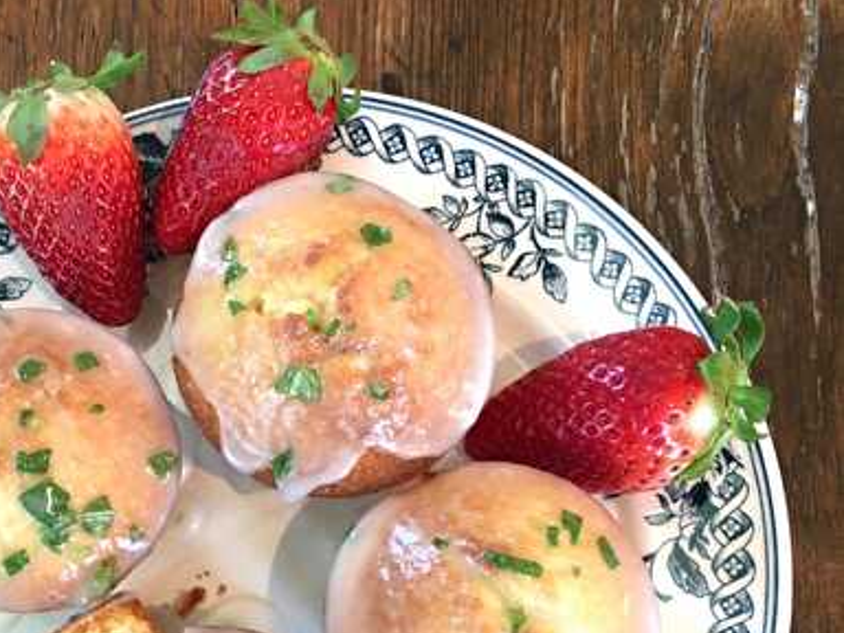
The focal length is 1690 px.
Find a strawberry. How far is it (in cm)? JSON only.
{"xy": [631, 405], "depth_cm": 34.7}
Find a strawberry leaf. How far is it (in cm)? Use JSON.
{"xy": [29, 126], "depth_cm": 35.1}
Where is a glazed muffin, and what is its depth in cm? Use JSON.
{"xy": [493, 623], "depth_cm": 33.2}
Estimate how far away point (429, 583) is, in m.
0.34
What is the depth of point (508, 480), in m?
0.35
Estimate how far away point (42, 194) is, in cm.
35.9
